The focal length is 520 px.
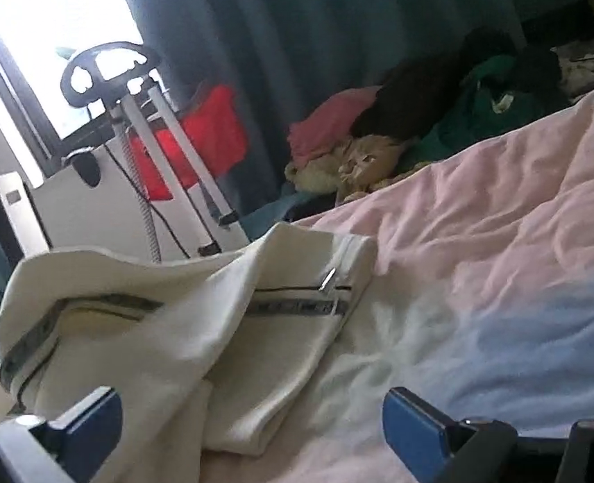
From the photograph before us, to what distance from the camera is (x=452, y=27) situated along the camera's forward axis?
4.826 ft

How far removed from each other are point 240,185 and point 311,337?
3.751ft

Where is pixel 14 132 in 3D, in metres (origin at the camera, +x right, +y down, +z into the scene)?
(-1.048, -0.427, 1.706)

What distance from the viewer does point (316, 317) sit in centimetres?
45.1

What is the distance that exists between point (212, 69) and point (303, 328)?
1250 mm

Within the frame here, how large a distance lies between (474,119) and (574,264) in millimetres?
861

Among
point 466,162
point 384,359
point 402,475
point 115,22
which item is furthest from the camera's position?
point 115,22

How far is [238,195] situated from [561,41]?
3.723 ft

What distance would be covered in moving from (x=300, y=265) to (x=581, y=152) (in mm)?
318

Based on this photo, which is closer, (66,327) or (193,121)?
(66,327)

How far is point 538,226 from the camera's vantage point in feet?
1.399

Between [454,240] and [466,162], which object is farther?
[466,162]

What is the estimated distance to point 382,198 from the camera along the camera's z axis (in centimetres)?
57.3

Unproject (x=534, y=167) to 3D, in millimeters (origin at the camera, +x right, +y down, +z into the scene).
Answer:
(248, -80, 497)

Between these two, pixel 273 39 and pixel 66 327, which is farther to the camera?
pixel 273 39

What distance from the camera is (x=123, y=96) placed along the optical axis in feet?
3.513

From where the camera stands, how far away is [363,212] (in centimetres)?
56.7

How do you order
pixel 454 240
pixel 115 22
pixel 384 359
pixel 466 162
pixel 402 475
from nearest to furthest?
pixel 402 475 → pixel 384 359 → pixel 454 240 → pixel 466 162 → pixel 115 22

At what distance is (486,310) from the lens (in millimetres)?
365

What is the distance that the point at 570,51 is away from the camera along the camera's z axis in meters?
1.285

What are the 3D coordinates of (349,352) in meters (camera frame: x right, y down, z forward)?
(0.042, 0.086, 0.399)

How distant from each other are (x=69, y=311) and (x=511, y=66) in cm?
117.5

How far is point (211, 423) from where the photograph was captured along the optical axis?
14.53 inches
